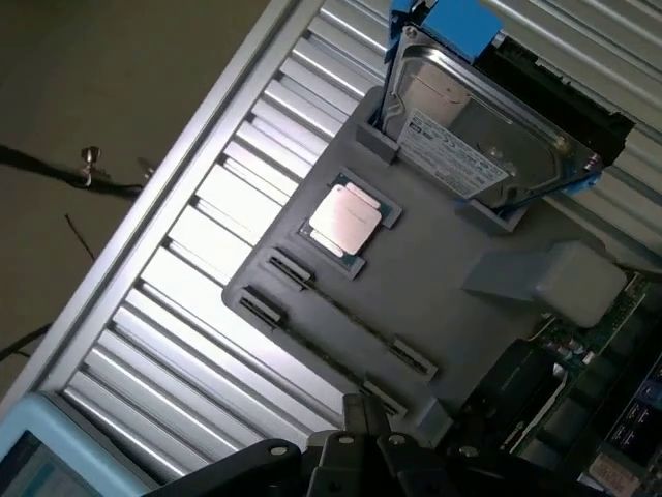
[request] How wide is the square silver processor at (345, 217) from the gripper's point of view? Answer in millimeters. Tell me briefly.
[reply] To fit around the square silver processor at (345, 217), the fingers should spread 41 mm.
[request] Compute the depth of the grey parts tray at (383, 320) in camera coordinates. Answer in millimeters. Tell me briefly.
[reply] The z-distance from the camera to the grey parts tray at (383, 320) is 307 mm.
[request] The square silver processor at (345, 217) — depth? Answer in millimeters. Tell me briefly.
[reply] Along the camera's viewing axis, the square silver processor at (345, 217) is 297 mm out.
